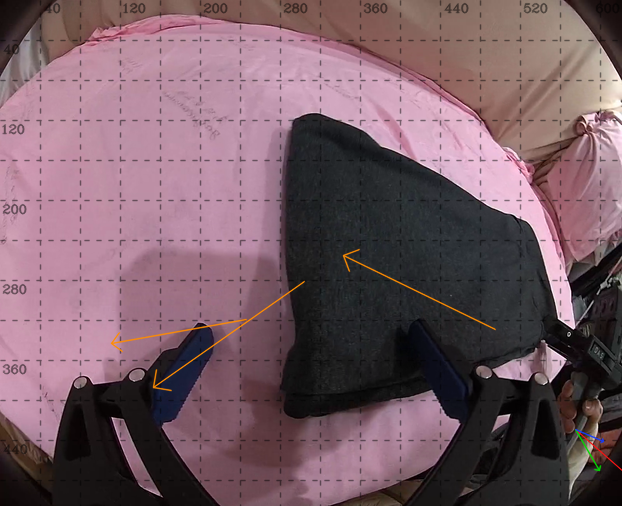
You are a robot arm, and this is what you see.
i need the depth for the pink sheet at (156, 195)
0.138 m
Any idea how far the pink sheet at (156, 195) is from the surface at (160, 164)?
0.033 m
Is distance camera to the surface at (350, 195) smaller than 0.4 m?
Yes
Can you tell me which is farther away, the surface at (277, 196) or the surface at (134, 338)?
The surface at (277, 196)
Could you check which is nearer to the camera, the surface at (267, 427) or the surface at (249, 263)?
The surface at (267, 427)
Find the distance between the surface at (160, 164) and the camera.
0.150 m
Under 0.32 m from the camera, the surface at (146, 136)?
Yes
